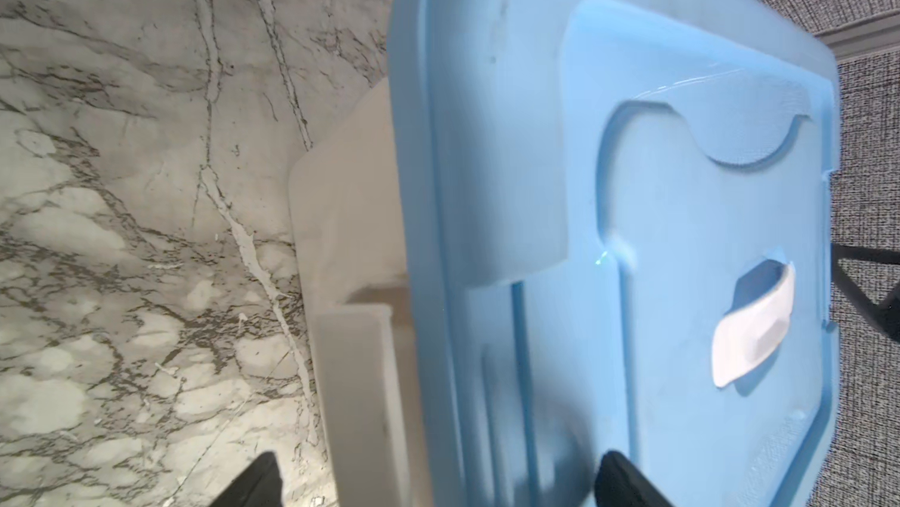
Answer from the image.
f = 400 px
What's the left-right and up-down distance between where the gripper is pointing and the blue lid seen at x=621, y=252 (centimetres)? Round it. Don't use digits. Answer: right: five centimetres, up: four centimetres
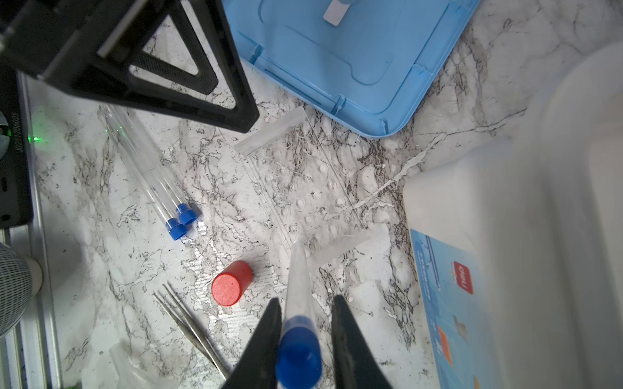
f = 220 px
What's the left-right and up-down distance between where the gripper is pointing and the silver tweezers seen at x=192, y=326 (centimetres)? Round it. Don't use digits. Answer: left: twelve centimetres, down: fifteen centimetres
